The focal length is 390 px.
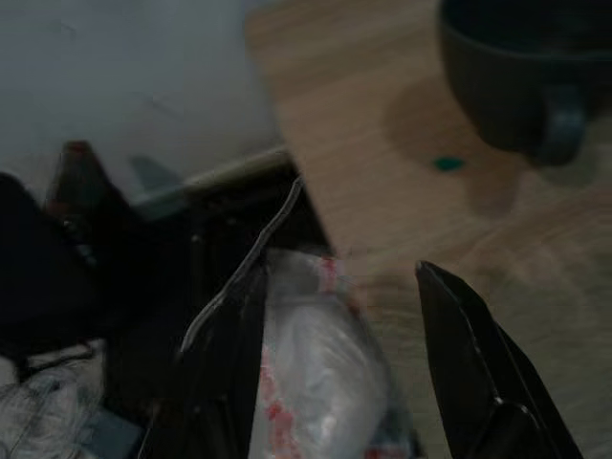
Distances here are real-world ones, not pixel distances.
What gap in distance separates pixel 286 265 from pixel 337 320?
0.31 meters

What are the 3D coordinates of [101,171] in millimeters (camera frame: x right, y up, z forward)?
(-497, 129, 923)

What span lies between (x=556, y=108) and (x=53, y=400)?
1.10 meters

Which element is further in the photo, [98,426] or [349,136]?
[98,426]

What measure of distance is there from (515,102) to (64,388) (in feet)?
3.53

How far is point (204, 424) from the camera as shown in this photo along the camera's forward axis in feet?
0.21

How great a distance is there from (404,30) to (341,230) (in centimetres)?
19.6

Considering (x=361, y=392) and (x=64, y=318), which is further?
(x=64, y=318)

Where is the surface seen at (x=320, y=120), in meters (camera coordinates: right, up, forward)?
(0.006, 0.066, 0.246)

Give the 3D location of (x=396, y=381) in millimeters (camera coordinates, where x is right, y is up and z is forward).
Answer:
(31, -57, 142)

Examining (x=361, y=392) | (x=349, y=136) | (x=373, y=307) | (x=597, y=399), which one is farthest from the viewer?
(x=361, y=392)

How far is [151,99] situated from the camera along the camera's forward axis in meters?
0.94

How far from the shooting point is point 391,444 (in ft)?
2.15

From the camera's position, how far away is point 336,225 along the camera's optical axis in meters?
0.19

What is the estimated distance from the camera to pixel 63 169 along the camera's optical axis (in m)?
0.81

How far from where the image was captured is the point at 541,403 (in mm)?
64

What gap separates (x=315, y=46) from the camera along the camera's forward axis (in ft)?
1.02

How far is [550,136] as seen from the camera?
15.5 centimetres

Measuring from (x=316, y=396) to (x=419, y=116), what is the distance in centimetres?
46.7

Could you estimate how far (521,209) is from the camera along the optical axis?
6.99 inches

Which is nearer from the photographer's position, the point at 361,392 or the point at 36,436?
the point at 361,392

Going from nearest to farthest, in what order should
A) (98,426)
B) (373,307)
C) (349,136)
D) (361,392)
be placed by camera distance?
(373,307)
(349,136)
(361,392)
(98,426)

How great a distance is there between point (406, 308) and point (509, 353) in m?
0.09
